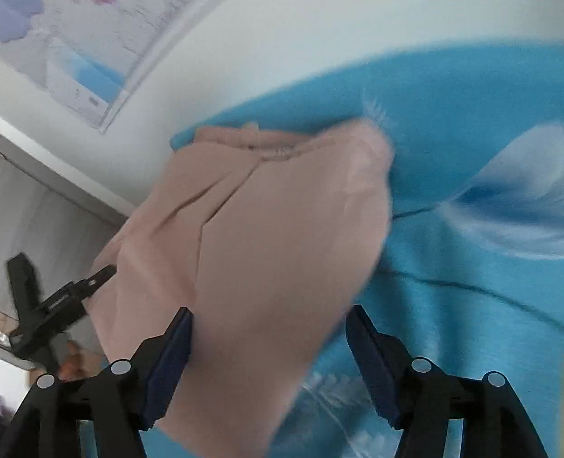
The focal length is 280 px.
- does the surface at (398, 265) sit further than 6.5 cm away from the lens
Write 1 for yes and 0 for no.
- 1
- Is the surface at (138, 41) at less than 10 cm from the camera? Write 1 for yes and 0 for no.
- 0
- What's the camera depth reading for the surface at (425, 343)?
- about 10.5 cm
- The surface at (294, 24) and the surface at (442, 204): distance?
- about 14.5 cm
